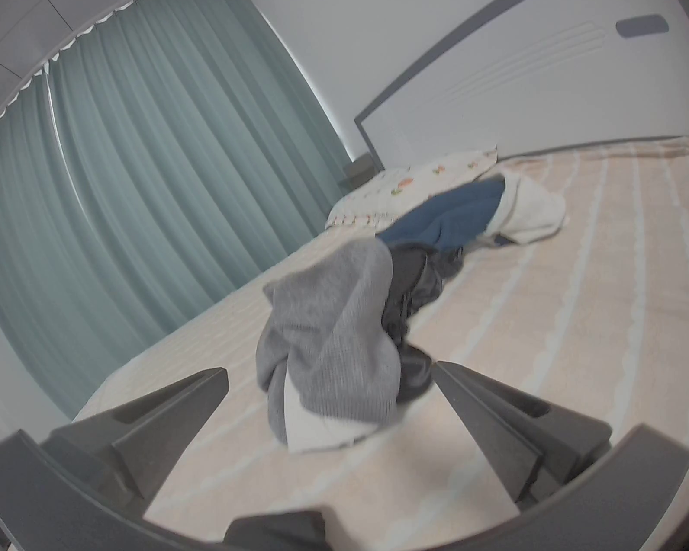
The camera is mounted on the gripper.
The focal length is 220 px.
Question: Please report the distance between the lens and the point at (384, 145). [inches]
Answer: 39.7 inches, roughly.

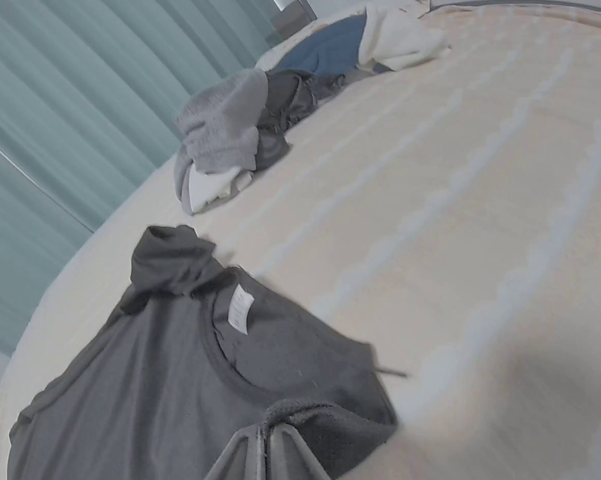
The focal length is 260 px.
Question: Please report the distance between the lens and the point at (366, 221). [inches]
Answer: 7.7 inches, roughly.

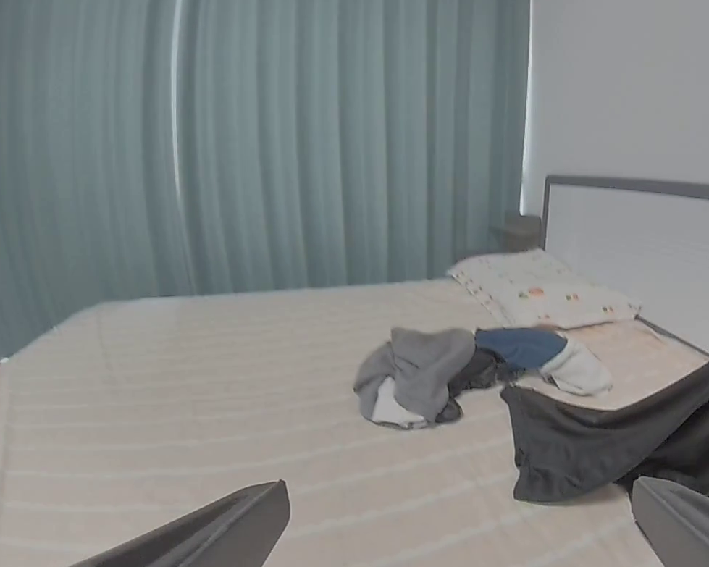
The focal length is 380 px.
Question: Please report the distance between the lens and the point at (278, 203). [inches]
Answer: 70.5 inches, roughly.

